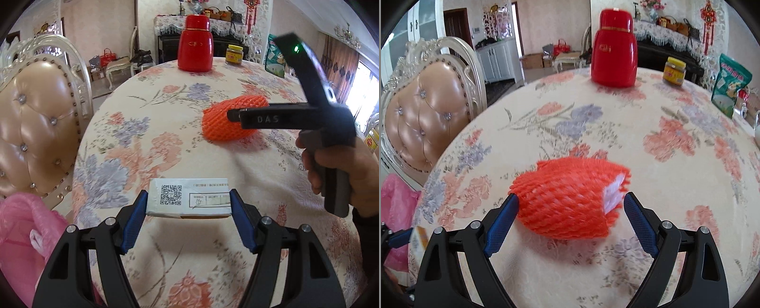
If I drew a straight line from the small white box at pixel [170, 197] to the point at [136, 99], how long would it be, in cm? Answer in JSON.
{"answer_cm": 29.5}
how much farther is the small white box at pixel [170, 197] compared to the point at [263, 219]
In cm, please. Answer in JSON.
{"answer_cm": 3.8}
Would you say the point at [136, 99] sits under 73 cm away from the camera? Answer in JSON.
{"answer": true}
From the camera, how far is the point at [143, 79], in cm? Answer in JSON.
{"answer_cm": 42.0}
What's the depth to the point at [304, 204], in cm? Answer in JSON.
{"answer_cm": 15.6}
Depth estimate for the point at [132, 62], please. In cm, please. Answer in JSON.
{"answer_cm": 182.1}
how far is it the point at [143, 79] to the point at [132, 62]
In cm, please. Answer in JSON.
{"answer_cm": 199.4}
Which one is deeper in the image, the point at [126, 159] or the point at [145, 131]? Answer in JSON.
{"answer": "point at [145, 131]"}
